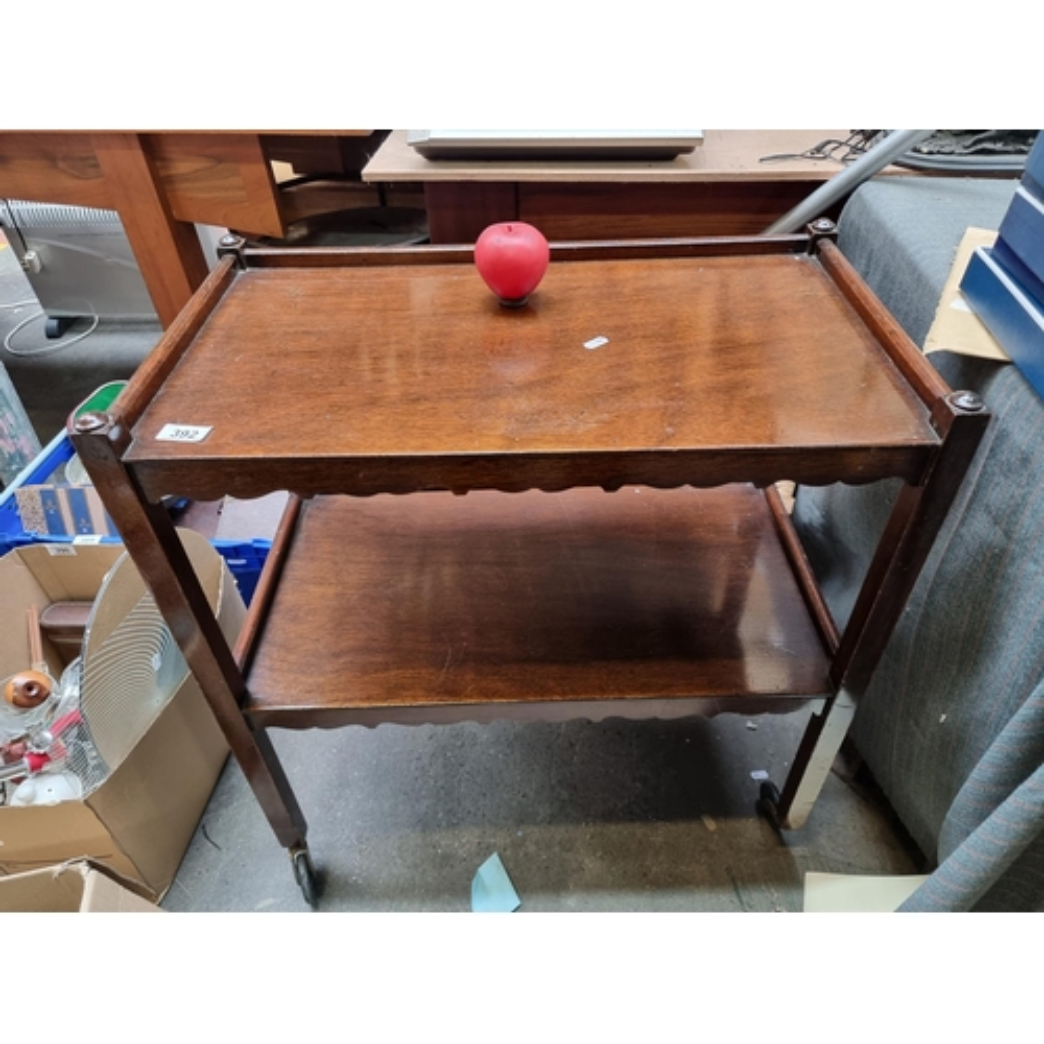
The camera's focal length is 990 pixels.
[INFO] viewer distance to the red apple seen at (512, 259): 87.6 centimeters
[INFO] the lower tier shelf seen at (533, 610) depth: 103.6 centimeters
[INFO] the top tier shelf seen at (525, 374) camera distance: 83.1 centimeters
